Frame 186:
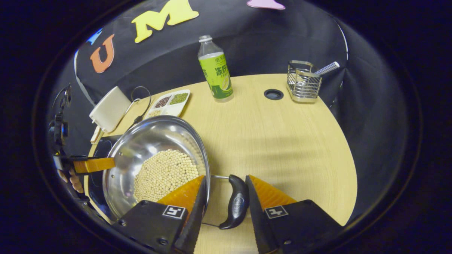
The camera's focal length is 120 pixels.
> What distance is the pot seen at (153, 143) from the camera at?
From where the picture was taken, the pot seen at (153, 143) is about 9.3 inches away.
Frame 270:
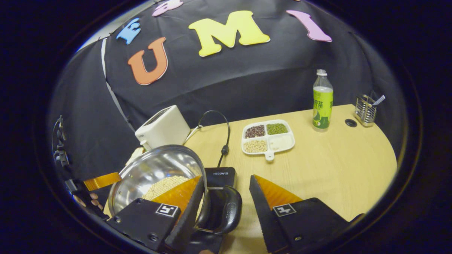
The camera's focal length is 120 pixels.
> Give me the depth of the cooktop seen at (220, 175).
The cooktop seen at (220, 175) is at a depth of 9.2 inches.
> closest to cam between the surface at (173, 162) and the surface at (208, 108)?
Of the surface at (173, 162) and the surface at (208, 108), the shallower in depth is the surface at (173, 162).
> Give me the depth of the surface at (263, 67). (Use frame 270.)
From the lens, the surface at (263, 67) is about 19.5 inches away.
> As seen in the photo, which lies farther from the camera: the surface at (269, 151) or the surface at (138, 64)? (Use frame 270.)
From the camera's viewpoint, the farther of the surface at (269, 151) and the surface at (138, 64) is the surface at (138, 64).
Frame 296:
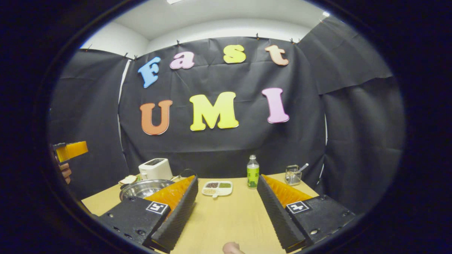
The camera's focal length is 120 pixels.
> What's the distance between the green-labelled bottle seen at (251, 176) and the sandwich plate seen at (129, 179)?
A string stretched from the green-labelled bottle seen at (251, 176) to the sandwich plate seen at (129, 179) would measure 29.8 inches.
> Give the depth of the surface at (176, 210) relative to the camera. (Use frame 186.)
From the lens, the surface at (176, 210) is about 2.3 inches away.
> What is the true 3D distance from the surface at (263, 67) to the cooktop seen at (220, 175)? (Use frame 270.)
Taking depth into account, the surface at (263, 67) and the cooktop seen at (220, 175) are 21.4 inches apart.
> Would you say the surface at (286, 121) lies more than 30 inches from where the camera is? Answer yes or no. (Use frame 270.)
no
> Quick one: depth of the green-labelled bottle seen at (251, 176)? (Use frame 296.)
The distance from the camera to the green-labelled bottle seen at (251, 176) is 21.8 inches.
